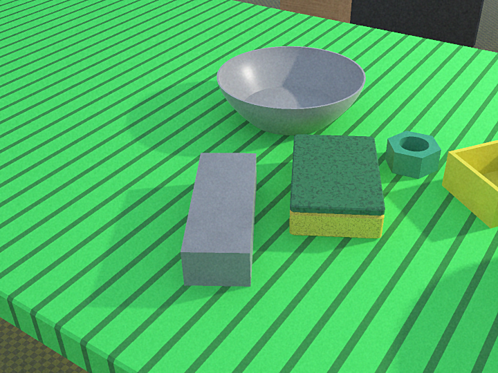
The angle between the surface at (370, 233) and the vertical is 1°.
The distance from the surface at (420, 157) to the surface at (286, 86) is 7.4 inches.
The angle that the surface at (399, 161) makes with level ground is 90°.
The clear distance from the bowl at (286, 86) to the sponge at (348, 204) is 0.8 inches.
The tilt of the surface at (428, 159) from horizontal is 89°.
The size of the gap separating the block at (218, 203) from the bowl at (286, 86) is 2.2 inches.
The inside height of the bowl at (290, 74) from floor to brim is 1.3 inches.
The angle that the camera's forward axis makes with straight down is 55°.
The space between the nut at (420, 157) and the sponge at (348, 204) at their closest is 0.5 inches.
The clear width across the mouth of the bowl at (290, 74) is 5.3 inches.
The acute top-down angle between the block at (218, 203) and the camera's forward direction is 3°.
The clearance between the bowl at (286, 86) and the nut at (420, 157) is 1.9 inches.
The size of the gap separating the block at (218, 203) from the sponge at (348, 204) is 1.0 inches.
